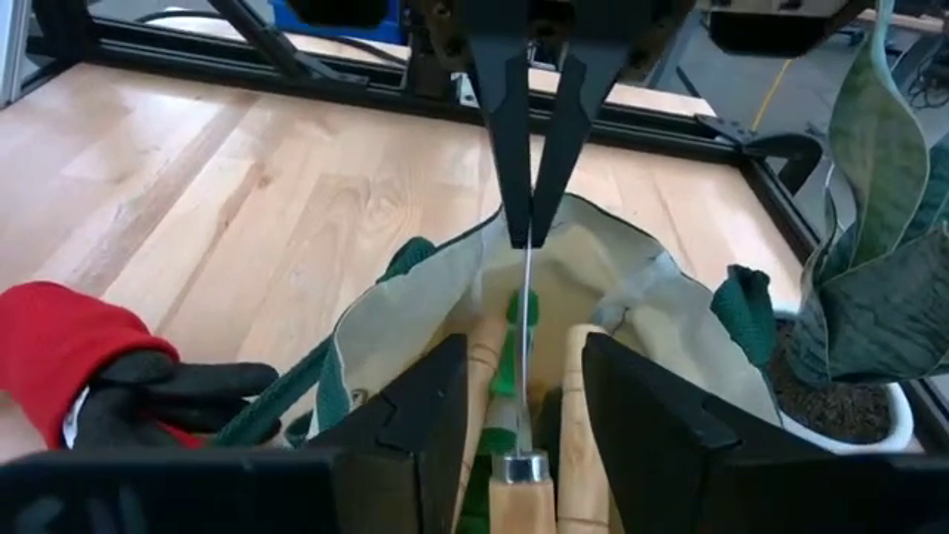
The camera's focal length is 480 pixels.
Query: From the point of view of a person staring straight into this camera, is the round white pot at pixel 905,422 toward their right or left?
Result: Left
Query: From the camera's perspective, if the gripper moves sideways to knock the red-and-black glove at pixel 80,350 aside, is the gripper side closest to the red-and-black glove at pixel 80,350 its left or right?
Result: Left
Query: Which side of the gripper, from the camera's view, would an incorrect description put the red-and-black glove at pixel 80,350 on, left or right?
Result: Right
